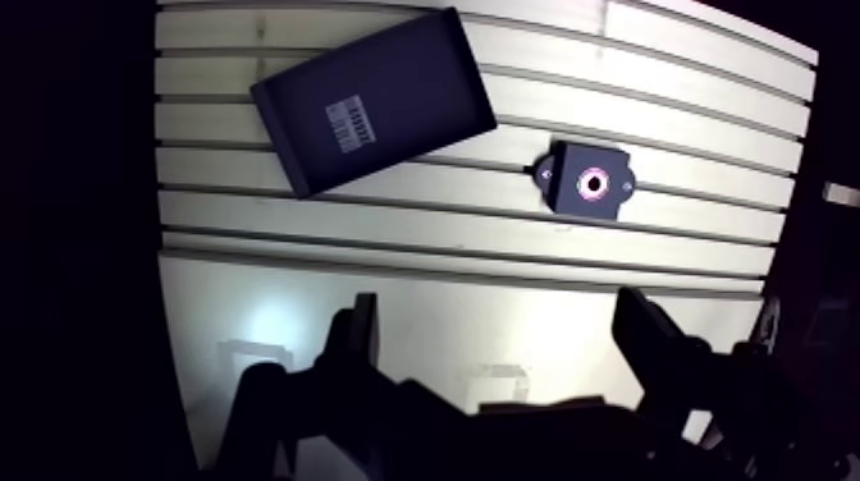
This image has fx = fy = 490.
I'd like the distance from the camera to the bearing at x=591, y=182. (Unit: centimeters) 48.7
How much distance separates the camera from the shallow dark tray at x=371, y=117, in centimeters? 47.4
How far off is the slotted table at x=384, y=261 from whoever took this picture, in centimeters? 54.0
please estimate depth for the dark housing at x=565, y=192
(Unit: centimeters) 48.6
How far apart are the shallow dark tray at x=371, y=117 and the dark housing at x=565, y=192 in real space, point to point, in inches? 8.3
